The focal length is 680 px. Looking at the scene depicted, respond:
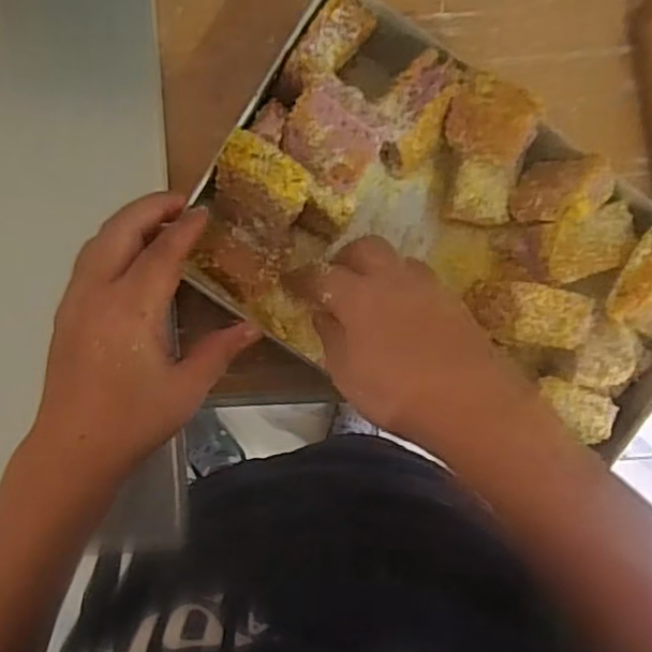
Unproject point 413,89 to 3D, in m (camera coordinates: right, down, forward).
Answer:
(0.038, -0.109, 0.358)

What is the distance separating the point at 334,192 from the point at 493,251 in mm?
99

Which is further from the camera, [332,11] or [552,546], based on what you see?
[332,11]

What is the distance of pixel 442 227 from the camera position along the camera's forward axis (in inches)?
16.05

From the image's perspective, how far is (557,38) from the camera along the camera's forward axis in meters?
0.429

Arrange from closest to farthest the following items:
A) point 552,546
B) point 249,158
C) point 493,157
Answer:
1. point 552,546
2. point 249,158
3. point 493,157

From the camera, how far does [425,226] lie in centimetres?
40.8

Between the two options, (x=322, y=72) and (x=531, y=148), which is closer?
(x=322, y=72)

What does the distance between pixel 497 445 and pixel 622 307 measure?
0.421 ft

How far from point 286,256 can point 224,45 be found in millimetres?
121

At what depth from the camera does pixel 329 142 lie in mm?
343

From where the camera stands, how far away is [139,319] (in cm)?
28.5

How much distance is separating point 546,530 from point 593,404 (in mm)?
104

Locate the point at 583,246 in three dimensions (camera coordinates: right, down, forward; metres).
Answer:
(0.126, -0.035, 0.373)

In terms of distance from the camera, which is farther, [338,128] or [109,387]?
[338,128]

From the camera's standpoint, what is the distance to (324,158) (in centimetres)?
34.9

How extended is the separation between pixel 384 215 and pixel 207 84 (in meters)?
0.121

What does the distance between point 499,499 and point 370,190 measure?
195 mm

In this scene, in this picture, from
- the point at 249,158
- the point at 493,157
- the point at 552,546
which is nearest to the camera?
the point at 552,546

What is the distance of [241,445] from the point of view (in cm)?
119.9

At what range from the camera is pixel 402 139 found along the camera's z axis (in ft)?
1.172

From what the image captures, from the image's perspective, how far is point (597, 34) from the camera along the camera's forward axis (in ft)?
1.416

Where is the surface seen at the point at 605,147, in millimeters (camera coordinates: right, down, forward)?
(154, -95, 433)
